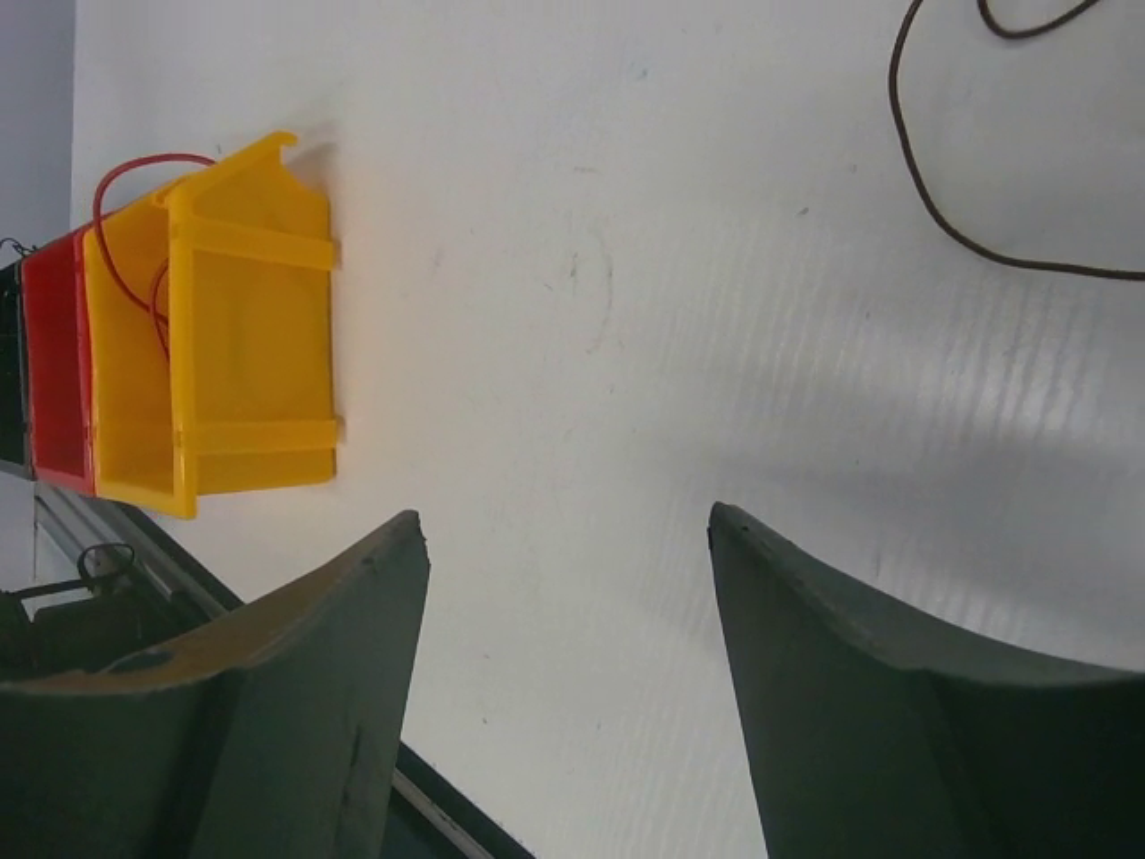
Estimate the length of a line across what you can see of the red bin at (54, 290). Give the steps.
Real span ≈ 15.2 cm
Edge pixels: (54, 243), (61, 486)
Span in the image = √((61 - 54)² + (486 - 243)²) = 243 px
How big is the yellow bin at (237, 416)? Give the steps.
Real span ≈ 14.0 cm
Edge pixels: (205, 170), (220, 490)
Span in the image = √((220 - 205)² + (490 - 170)²) = 320 px
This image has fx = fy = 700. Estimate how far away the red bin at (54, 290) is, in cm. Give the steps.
Distance = focal length · real span / span in the image = 700 · 15.2 / 243 = 43.8 cm
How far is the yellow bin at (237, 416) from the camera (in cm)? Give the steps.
Distance = focal length · real span / span in the image = 700 · 14.0 / 320 = 30.6 cm
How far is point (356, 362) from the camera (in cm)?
34.5
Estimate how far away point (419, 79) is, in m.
0.30
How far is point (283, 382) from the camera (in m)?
0.33
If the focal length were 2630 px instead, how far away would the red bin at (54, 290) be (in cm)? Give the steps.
Distance = focal length · real span / span in the image = 2630 · 15.2 / 243 = 164.5 cm
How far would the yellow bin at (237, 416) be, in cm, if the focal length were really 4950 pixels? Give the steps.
Distance = focal length · real span / span in the image = 4950 · 14.0 / 320 = 216.6 cm
